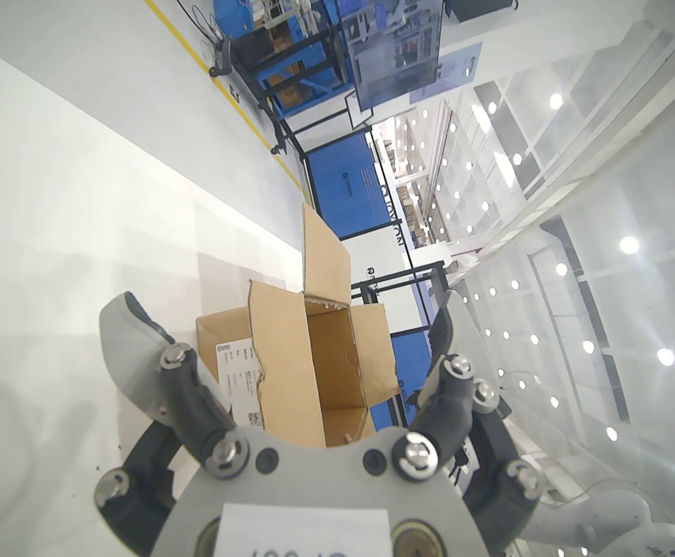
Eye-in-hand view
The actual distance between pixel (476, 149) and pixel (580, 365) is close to 436.5 centimeters.
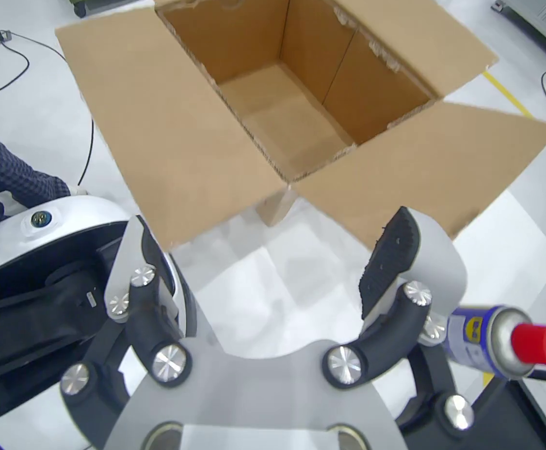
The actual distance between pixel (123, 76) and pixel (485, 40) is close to 301.3 centimeters.
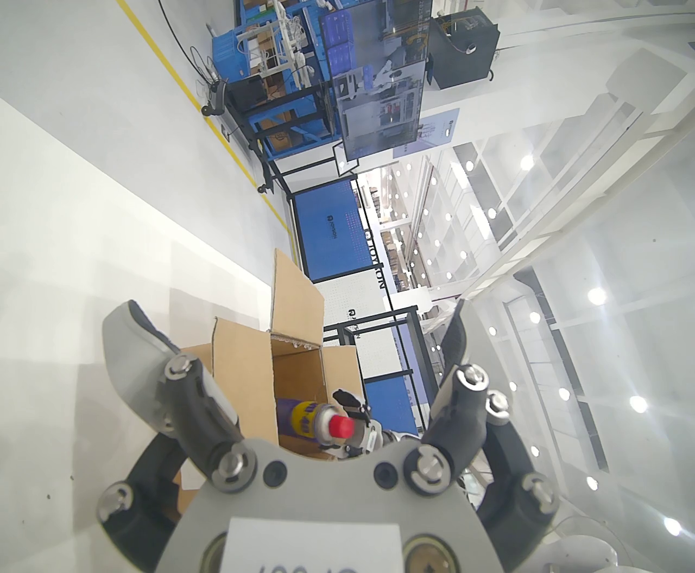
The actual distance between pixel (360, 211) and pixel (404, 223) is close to 222.8 centimeters.
